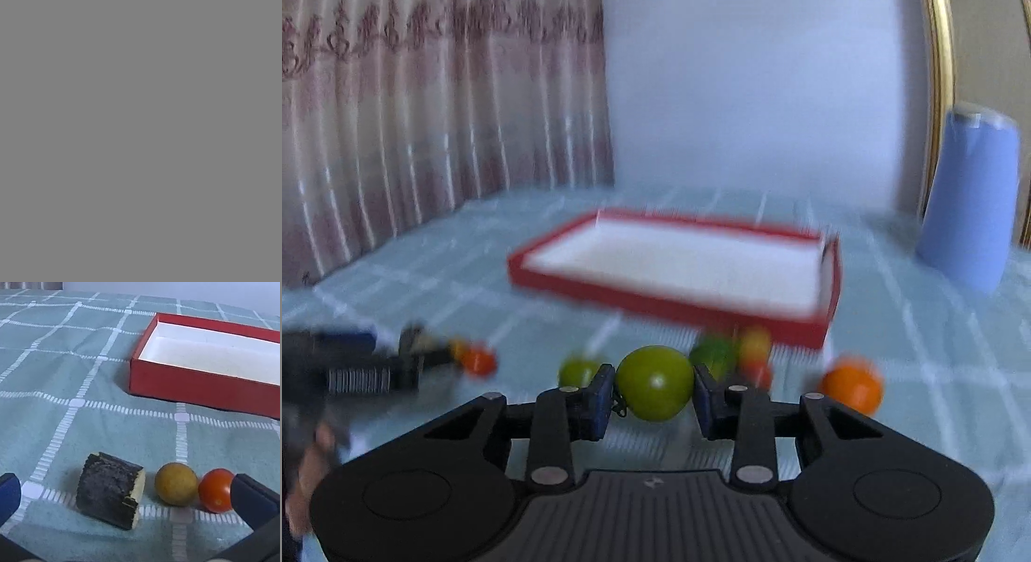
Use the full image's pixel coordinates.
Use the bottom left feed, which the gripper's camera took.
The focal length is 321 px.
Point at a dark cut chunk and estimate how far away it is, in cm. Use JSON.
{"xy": [111, 495], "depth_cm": 14.9}
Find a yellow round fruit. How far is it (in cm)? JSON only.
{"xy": [176, 483], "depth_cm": 17.2}
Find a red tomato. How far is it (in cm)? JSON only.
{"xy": [216, 490], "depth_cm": 16.7}
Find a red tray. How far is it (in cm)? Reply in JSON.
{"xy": [263, 384], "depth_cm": 25.1}
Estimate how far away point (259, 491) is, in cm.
10.9
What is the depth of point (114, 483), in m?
0.151
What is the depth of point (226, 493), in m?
0.166
